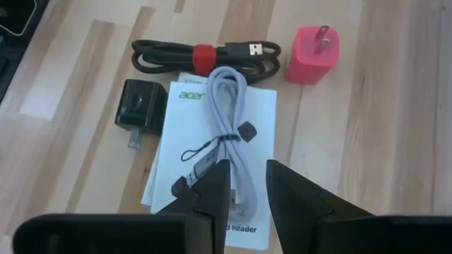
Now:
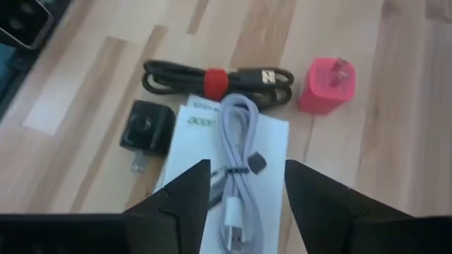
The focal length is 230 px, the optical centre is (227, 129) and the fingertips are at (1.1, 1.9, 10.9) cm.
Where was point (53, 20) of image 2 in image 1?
[39, 6]
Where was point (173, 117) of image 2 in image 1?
[164, 93]
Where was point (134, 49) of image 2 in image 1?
[122, 31]
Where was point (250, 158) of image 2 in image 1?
[240, 127]
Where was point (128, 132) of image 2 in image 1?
[123, 111]
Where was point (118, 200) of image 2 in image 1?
[118, 178]
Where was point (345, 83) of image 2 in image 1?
[328, 49]
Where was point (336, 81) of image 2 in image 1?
[320, 48]
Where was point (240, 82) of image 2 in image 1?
[228, 56]
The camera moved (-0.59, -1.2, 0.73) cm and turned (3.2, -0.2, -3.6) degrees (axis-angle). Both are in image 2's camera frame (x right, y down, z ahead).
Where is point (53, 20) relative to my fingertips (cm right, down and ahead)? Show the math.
In image 1: (39, 6)
Lens distortion: small
With the camera's turn undone = (39, 6) rotated by (-3.2, 0.2, 3.6) degrees = (53, 11)
Parallax in y = 11 - 20 = -9 px, too small to triangulate
Depth by eye: about 23.1 cm
Right of the camera: about -17.7 cm
Down from the camera: about -11.1 cm
Offset = (right, down, depth) - fingertips = (-17.7, -11.1, 23.1) - (1.1, 1.9, 10.9) = (-18.8, -13.0, 12.2) cm
Between the fingers? no
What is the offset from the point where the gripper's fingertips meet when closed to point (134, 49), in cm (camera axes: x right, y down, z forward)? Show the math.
In image 1: (122, 31)
Lens distortion: small
With the camera's turn undone = (122, 31) rotated by (-3.2, 0.2, 3.6) degrees = (131, 40)
Parallax in y = 40 - 49 = -9 px, too small to triangulate
Depth by eye: about 23.1 cm
Right of the camera = (x - centre x) * depth / focal length = (134 - 227) * 23.1 / 230 = -9.3 cm
Down from the camera = (y - centre y) * depth / focal length = (49 - 129) * 23.1 / 230 = -8.0 cm
Offset = (right, down, depth) - fingertips = (-9.3, -8.0, 23.1) - (1.1, 1.9, 10.9) = (-10.4, -9.9, 12.2) cm
Between the fingers? no
